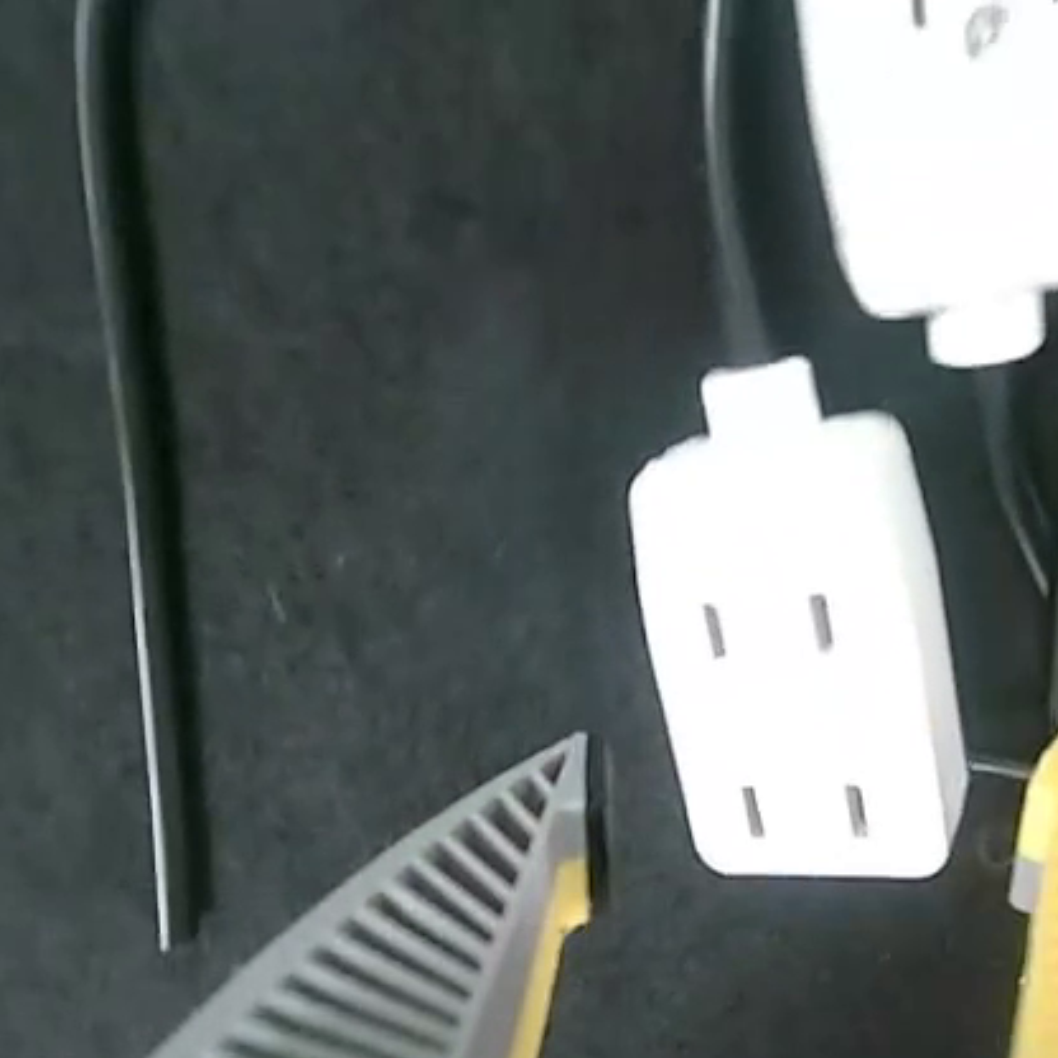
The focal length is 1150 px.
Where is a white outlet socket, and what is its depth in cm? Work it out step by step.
Pixel: (794, 609)
Edge pixels: (757, 368), (831, 876)
Size in the image = sqrt((831 - 757)**2 + (876 - 368)**2) = 513 px
Physical size ~ 5.7 cm
Distance from the camera = focal length * physical size / size in the image = 1150 * 5.7 / 513 = 12.8 cm
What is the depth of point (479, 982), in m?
0.09
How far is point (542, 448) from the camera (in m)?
0.14
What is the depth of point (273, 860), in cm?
15.7
